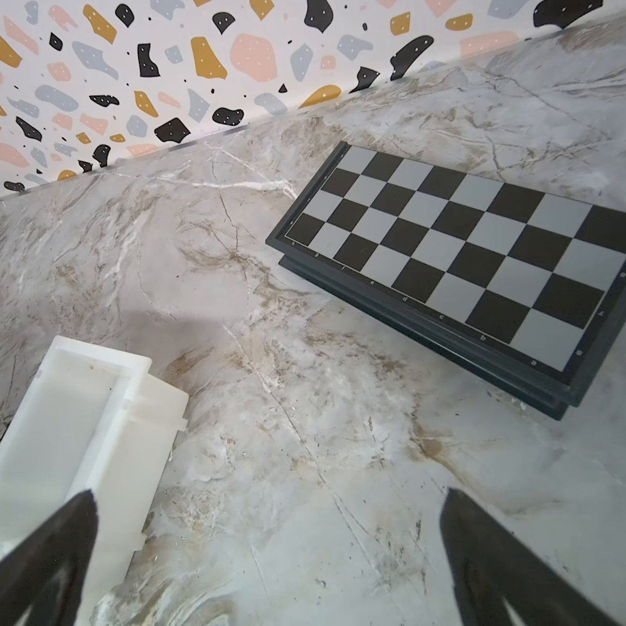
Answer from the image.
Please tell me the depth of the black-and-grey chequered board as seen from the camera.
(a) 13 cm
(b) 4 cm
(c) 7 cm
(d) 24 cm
d
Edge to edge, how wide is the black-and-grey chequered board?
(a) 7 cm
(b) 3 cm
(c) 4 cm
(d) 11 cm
d
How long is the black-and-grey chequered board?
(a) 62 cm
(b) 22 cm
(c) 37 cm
b
